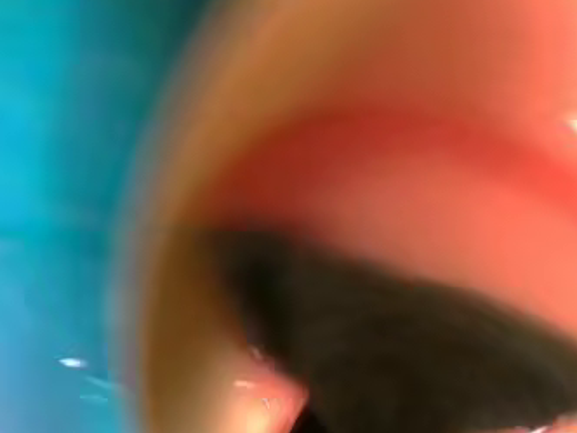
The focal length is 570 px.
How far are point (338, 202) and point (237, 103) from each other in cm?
2.1

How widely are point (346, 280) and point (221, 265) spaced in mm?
21

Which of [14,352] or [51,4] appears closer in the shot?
[51,4]

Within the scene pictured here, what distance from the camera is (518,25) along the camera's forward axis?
67mm

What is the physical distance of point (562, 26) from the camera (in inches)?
2.59

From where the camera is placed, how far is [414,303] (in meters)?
0.089

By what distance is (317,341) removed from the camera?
3.64 inches

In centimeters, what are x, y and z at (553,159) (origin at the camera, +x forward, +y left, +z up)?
(7.6, -3.8, 0.8)

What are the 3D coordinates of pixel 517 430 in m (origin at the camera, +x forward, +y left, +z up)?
(0.097, -0.041, -0.039)

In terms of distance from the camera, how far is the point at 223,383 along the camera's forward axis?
10.8 centimetres

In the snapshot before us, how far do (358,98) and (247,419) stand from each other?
0.067m

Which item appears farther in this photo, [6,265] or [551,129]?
[6,265]

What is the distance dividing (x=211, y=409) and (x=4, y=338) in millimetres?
41

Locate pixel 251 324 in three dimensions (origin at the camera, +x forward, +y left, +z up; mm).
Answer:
(101, 6, -19)

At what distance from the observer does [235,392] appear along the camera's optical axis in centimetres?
10.9

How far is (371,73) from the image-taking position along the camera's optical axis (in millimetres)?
76

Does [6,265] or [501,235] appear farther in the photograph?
[6,265]

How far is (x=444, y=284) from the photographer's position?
3.44 inches

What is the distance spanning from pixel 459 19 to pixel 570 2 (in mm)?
13

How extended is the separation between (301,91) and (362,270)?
0.098ft

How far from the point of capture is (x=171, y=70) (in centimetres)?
7.9
